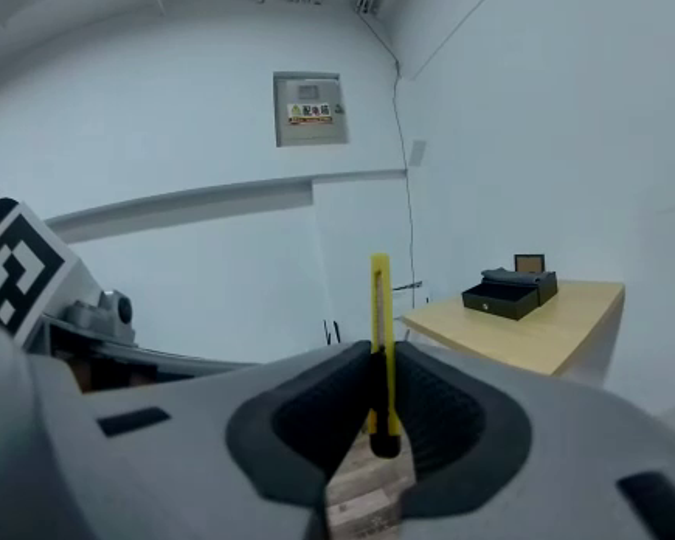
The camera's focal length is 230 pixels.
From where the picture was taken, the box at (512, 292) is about 67 cm away.
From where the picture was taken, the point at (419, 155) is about 139 cm away.
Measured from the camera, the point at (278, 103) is 128 cm away.
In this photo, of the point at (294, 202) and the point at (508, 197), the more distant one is the point at (294, 202).
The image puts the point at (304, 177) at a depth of 135 cm.
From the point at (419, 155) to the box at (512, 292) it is 113 cm.
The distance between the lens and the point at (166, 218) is 129 cm.
